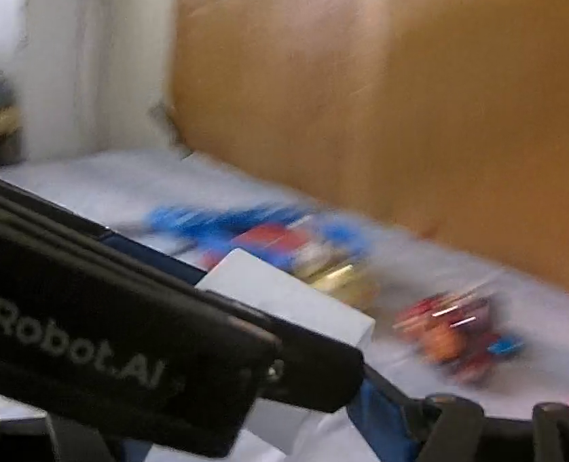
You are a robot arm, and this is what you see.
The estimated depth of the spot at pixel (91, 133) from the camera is 84.7 cm.
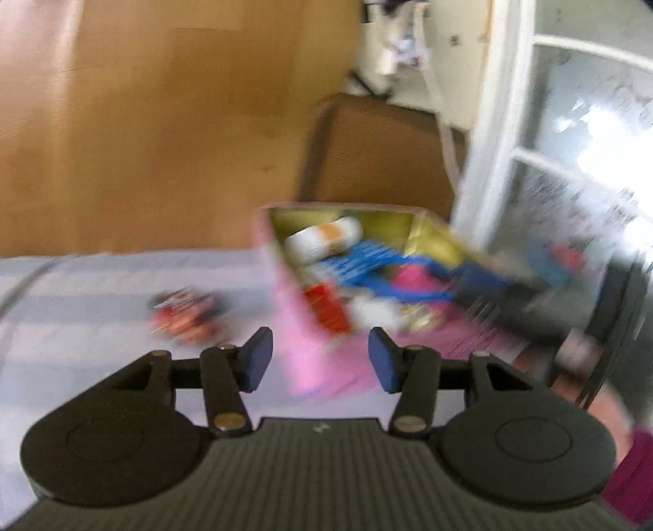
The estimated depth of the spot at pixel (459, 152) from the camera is 51.8 cm.
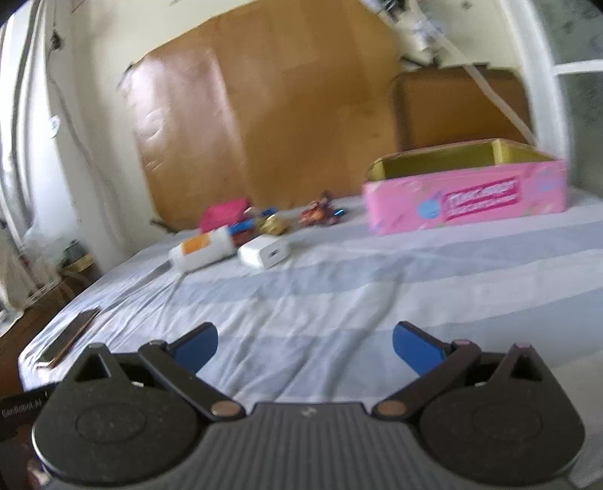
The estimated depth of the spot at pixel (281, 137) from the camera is 60.6 cm.
